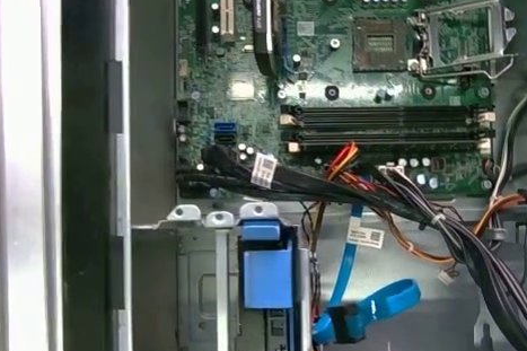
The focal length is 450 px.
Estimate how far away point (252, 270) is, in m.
0.204
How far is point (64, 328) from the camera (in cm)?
18.6
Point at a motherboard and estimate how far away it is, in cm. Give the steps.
Position in the image: (323, 42)
Opposite edges: (179, 64), (499, 66)
Size in the image = √((499 - 179)² + (66 - 64)²) = 320 px
Actual size ≈ 24.2 cm
Depth = focal length · actual size / size in the image = 450 · 24.2 / 320 = 34.0 cm
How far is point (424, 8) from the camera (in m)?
0.347
